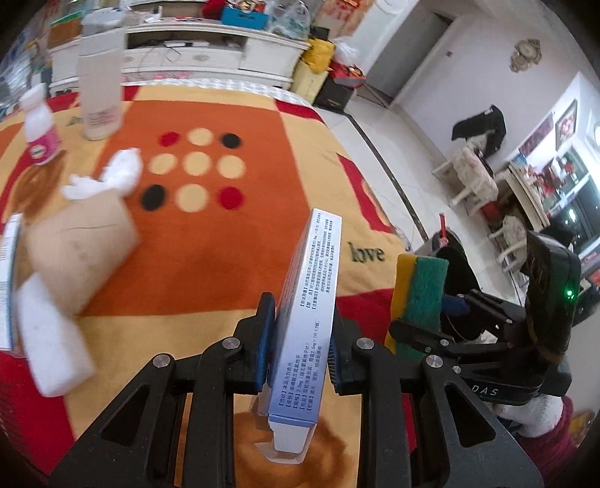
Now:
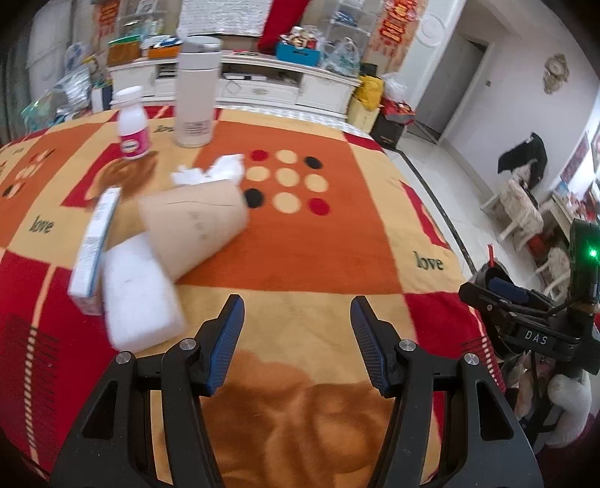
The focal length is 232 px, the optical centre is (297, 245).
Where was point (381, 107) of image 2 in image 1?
[329, 70]
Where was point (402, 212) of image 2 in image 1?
[336, 193]
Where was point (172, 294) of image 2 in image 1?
[74, 335]
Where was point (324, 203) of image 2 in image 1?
[238, 192]
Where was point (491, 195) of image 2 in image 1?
[443, 161]
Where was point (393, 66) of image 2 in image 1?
[346, 30]
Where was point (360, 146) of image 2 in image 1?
[294, 116]
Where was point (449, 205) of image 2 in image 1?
[398, 170]
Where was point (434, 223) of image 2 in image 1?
[377, 203]
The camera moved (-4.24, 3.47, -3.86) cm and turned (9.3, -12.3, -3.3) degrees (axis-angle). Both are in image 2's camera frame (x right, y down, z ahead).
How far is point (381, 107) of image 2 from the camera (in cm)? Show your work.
In image 1: (329, 70)
Lens distortion: too large to triangulate
Depth: about 154.4 cm
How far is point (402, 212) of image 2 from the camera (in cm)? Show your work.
In image 1: (336, 193)
Lens distortion: too large to triangulate
Depth: about 32.7 cm
